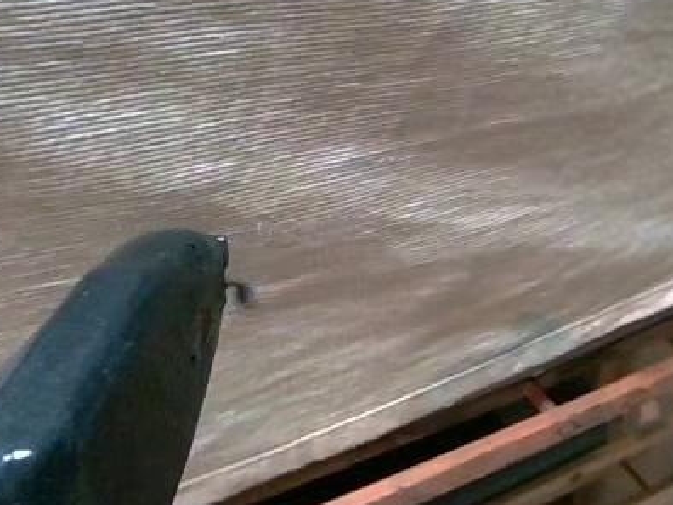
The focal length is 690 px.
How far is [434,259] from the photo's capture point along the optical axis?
0.24 metres

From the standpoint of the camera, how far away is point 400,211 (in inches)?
8.84

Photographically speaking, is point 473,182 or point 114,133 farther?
point 473,182

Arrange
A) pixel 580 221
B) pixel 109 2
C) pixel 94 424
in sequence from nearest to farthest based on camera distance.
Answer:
pixel 94 424 < pixel 109 2 < pixel 580 221

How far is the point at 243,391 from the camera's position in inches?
9.45

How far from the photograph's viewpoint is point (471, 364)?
28.1 centimetres

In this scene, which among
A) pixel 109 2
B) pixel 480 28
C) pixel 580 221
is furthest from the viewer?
pixel 580 221

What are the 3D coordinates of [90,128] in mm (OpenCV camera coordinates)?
(-61, -31, 176)

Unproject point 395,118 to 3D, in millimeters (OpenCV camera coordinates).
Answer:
(18, -41, 204)

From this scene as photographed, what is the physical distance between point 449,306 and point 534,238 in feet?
0.14

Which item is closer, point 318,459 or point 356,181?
point 356,181

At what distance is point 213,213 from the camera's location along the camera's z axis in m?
0.20

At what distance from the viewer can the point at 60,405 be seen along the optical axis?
6.3cm

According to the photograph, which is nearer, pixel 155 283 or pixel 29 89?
pixel 155 283

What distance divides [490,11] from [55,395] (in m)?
0.17

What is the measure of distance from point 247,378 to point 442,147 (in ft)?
0.33

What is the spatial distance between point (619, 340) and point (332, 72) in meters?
0.21

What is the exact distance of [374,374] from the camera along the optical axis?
261 millimetres

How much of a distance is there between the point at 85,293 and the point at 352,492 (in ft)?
0.86

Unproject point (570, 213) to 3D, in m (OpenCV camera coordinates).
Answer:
(0.090, -0.015, 0.256)

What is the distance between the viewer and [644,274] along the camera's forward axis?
0.29 m

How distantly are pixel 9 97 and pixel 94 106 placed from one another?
18 mm

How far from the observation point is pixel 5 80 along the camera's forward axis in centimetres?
16.5
